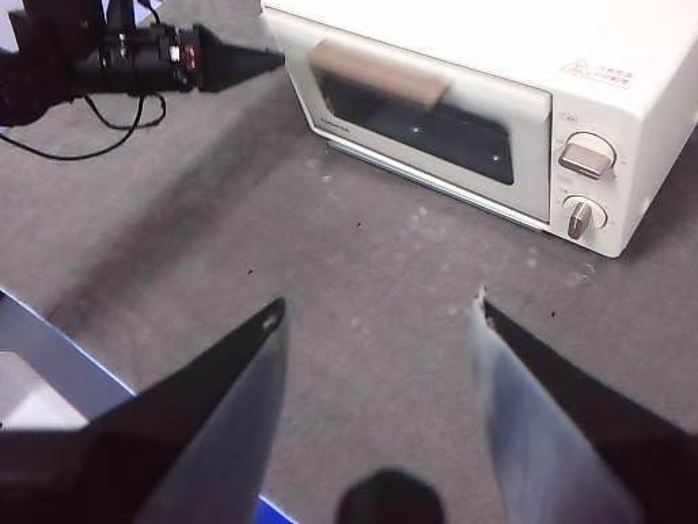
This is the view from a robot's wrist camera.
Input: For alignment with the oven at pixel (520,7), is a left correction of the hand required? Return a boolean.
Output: false
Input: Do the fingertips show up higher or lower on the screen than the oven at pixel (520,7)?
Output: The fingertips are lower in the image.
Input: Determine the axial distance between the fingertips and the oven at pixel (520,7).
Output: Something like 0.395 m.
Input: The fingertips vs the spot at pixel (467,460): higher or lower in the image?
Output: In the image, the fingertips appear higher than the spot at pixel (467,460).
